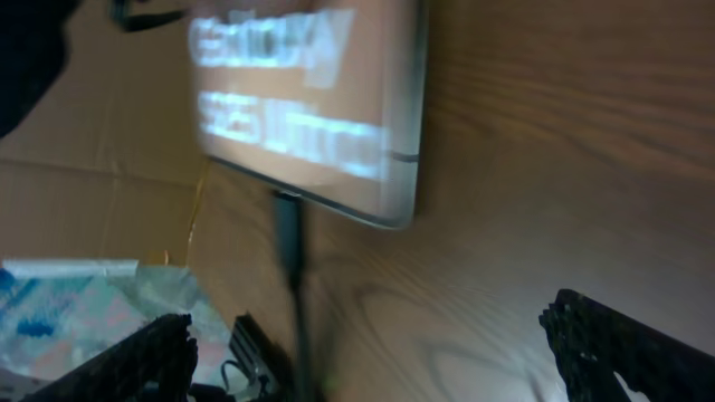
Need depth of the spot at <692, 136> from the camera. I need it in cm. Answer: About 23.5 cm
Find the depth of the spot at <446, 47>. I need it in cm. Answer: About 39.1 cm
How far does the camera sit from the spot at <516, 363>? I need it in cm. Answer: About 29.7 cm
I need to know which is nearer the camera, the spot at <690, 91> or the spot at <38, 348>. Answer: The spot at <690, 91>
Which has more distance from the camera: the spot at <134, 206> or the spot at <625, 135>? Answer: The spot at <134, 206>
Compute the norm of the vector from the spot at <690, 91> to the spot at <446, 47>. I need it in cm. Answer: About 21.7 cm
